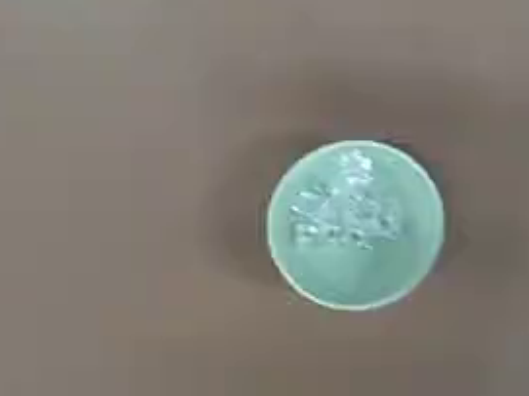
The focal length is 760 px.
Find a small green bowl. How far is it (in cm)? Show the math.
Pixel: (340, 277)
Edges: (268, 225), (444, 225)
Apparent size = 444 - 268 = 176 px
Actual size ≈ 13.2 cm
Depth = focal length × actual size / apparent size = 760 × 13.2 / 176 = 57.0 cm
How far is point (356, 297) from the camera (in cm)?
55.8
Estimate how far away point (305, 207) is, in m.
0.55
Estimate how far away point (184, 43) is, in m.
0.54
